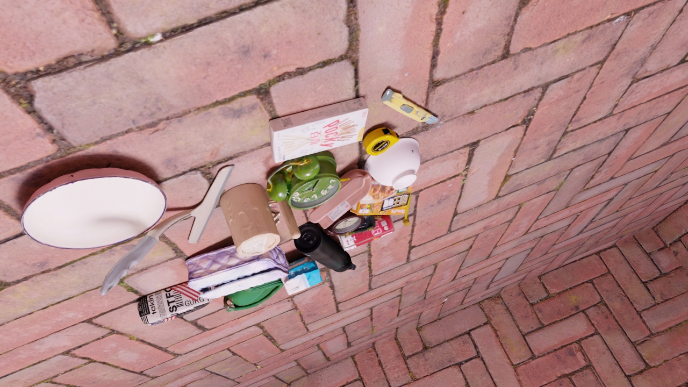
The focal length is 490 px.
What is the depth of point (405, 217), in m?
1.218
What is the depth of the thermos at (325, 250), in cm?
118.1
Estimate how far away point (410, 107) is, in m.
0.845
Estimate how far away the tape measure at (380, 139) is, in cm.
88.2
